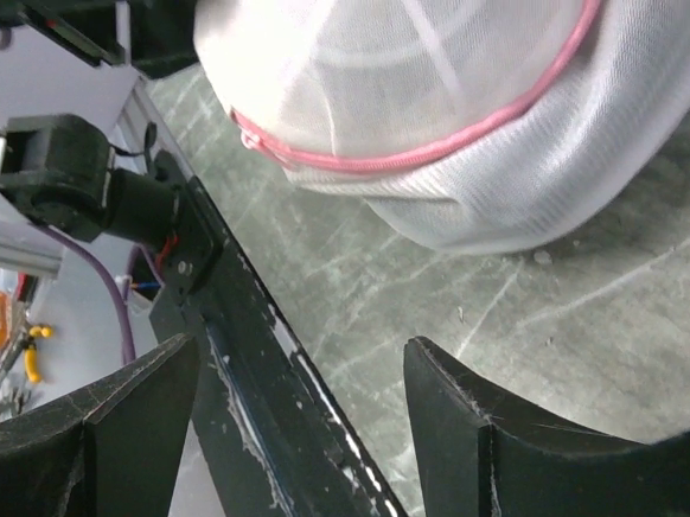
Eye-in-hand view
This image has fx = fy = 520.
1. In which direction and by how much should the end effector translate sideways to align with the pink zipper located at 257,141? Roughly is fine. Don't use digits.
Left by nineteen millimetres
2. Compute the depth of the pink zipper located at 257,141 in camera coordinates. Roughly is fine. Don't use digits.
One hundred ninety-nine millimetres
